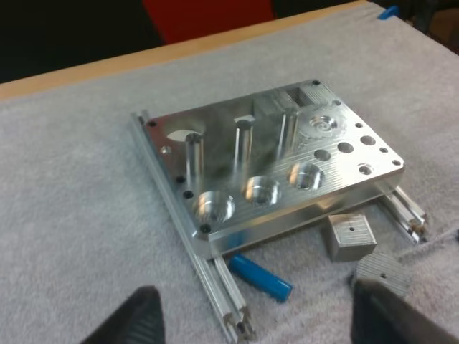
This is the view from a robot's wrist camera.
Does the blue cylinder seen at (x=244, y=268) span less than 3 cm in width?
yes
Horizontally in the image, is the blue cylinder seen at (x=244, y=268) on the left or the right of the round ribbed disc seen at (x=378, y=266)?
left
